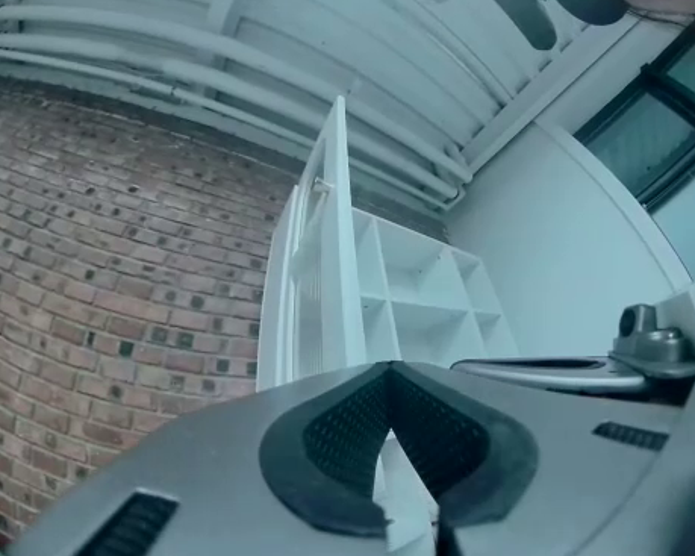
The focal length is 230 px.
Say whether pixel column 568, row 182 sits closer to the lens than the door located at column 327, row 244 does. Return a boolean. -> False
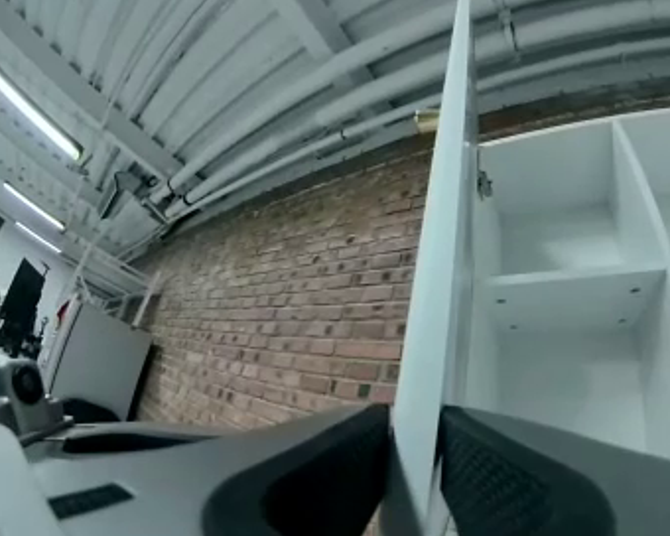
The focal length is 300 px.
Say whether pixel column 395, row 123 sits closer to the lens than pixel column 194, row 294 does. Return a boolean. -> True
